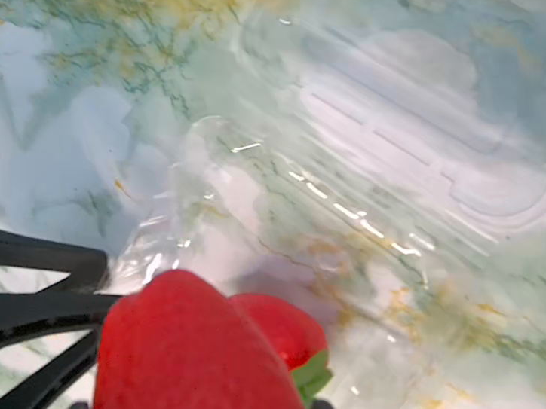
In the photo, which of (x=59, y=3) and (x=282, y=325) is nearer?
(x=282, y=325)

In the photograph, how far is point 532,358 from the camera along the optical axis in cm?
17.1

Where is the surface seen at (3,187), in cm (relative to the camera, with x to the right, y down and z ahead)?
(-12.7, -0.7, 22.0)

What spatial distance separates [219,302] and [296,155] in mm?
89

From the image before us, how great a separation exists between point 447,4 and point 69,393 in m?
0.205

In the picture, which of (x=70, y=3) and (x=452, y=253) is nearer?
(x=452, y=253)

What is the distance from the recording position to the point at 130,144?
0.652 ft

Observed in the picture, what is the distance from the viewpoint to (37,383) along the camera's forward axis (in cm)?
17.0

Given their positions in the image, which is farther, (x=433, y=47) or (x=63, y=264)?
(x=63, y=264)

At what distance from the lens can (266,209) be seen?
0.187 meters

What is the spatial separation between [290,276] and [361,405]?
4.5cm

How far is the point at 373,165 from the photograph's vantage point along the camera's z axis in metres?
0.176

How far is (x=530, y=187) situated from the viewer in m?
0.165

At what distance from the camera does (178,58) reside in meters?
0.189

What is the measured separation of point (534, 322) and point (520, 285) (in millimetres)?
10

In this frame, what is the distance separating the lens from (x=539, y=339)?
0.170 m

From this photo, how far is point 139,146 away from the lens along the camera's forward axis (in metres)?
0.198

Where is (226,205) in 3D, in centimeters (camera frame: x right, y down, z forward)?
(-1.8, -0.1, 19.1)

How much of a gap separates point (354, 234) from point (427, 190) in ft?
0.086

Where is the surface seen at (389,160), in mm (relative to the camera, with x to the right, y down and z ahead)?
(36, -14, 174)

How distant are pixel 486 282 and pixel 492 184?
1.10 inches
